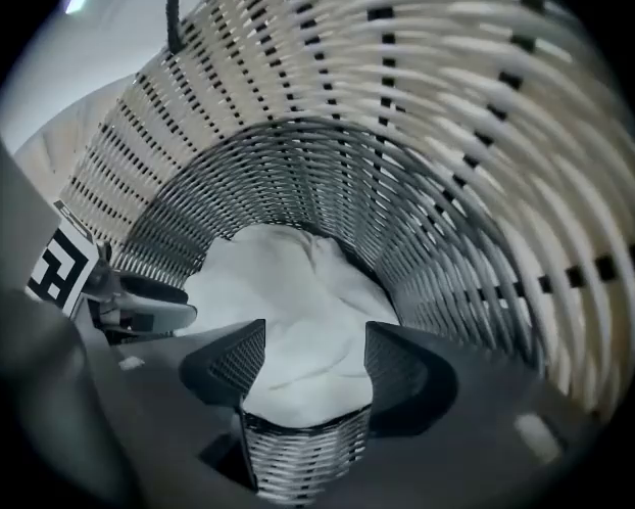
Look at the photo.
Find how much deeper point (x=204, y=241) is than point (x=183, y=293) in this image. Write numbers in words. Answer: eight centimetres
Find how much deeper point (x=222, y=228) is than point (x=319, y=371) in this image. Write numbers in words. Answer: five centimetres
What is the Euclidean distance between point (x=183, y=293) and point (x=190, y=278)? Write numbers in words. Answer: eight centimetres
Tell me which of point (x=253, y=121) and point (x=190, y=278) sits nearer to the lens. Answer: point (x=253, y=121)
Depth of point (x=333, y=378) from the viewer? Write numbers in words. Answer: twenty-one centimetres
